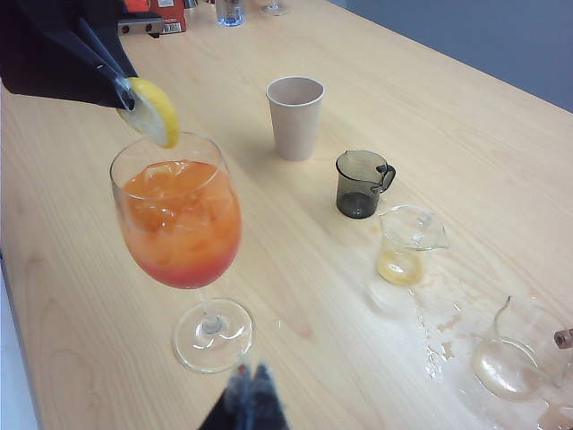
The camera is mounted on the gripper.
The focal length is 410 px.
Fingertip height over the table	253 mm
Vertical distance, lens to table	347 mm
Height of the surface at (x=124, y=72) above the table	239 mm
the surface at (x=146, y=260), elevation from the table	154 mm
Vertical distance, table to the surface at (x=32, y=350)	0 mm
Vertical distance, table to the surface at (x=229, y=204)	172 mm
